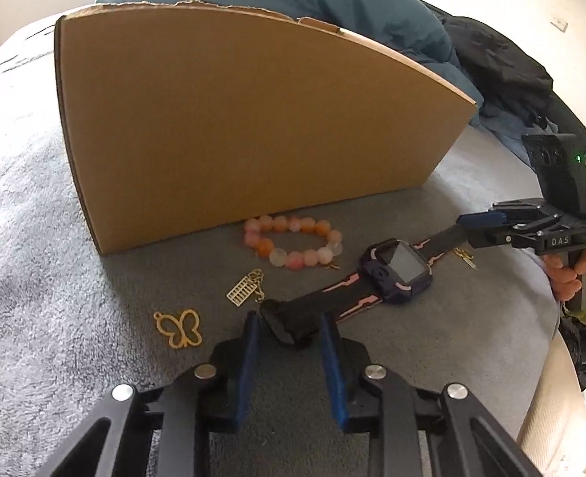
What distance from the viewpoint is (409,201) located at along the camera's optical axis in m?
0.234

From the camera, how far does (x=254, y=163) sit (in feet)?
0.410

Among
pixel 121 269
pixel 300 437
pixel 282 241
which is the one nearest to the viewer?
pixel 300 437

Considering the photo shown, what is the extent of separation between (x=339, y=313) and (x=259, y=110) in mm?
100

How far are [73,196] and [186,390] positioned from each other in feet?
0.459

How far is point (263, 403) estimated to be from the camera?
9.2cm

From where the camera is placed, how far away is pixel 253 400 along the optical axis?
9.2 centimetres

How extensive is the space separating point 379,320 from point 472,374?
0.075 meters

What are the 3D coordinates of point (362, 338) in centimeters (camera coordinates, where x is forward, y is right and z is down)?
(12.6, 3.5, 4.9)

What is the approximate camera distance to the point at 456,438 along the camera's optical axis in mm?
46

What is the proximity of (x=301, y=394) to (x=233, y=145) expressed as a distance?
10.8cm

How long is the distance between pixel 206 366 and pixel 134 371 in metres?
0.036

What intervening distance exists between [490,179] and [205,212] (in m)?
0.489

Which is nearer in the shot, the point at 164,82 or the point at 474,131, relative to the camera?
the point at 164,82

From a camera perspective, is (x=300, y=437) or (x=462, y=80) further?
(x=462, y=80)

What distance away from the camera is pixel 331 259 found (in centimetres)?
15.5

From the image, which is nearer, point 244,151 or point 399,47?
point 244,151

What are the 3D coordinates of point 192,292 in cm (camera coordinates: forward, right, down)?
(11.8, -4.6, 2.4)

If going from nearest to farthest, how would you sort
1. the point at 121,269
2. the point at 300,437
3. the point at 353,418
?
the point at 353,418
the point at 300,437
the point at 121,269

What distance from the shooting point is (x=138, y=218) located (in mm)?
111

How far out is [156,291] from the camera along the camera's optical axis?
4.38 inches

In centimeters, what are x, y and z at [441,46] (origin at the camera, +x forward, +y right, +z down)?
(62.1, 48.1, -62.7)

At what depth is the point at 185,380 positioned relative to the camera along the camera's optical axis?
7.1cm
